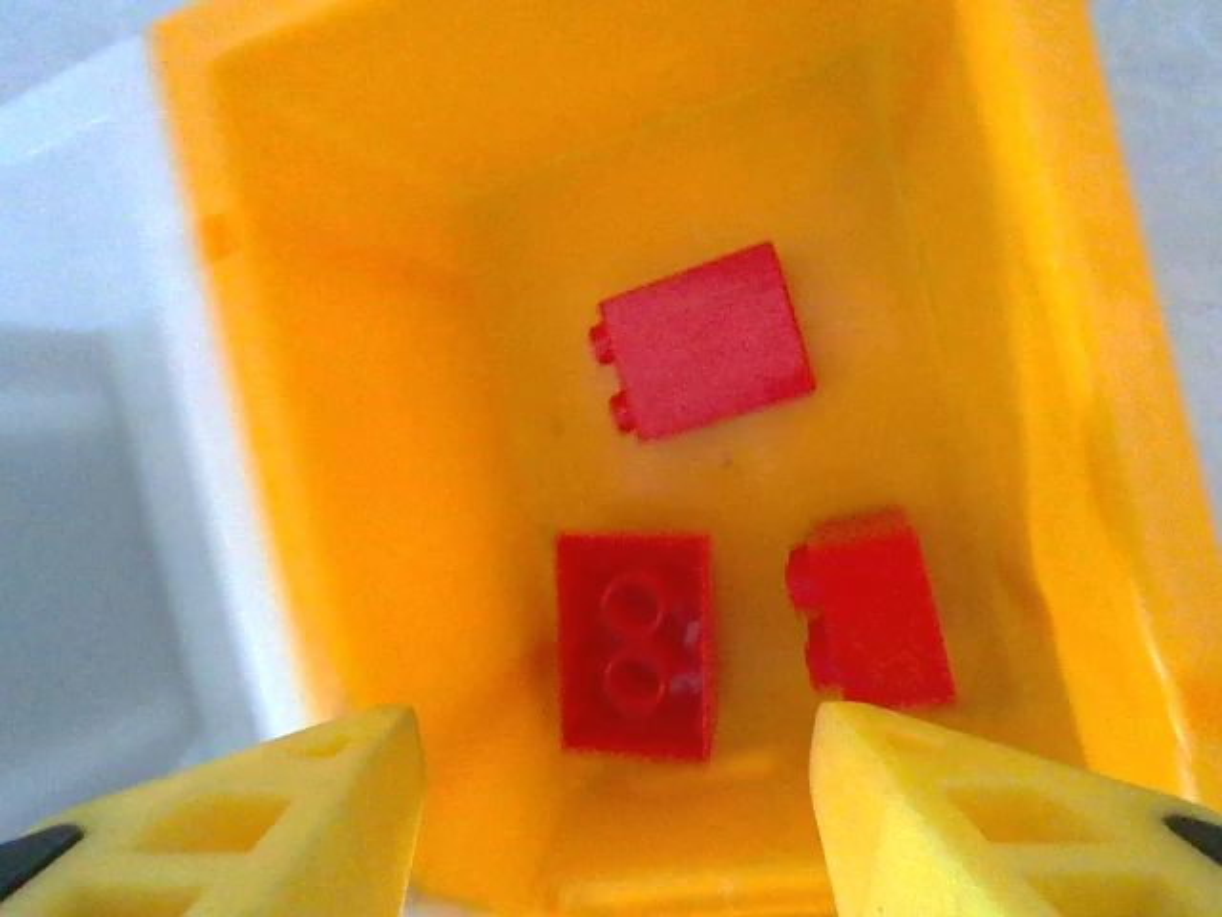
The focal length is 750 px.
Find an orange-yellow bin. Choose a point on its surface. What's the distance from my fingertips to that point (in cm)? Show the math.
Where the fingertips would meet: pixel (614, 744), depth: about 9.3 cm
Orange-yellow bin: pixel (327, 421), depth: about 12.0 cm
Forward = object depth - fingertip depth = 12.0 - 9.3 = 2.7 cm
Right of the fingertips: about -4.5 cm
Down from the fingertips: about -4.1 cm
Distance = sqrt(forward^2 + right^2 + down^2) = sqrt(2.7^2 + (-4.5)^2 + (-4.1)^2) = 6.7 cm
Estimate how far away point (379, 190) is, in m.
0.15
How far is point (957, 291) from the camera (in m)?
0.14
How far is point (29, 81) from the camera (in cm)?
22.2
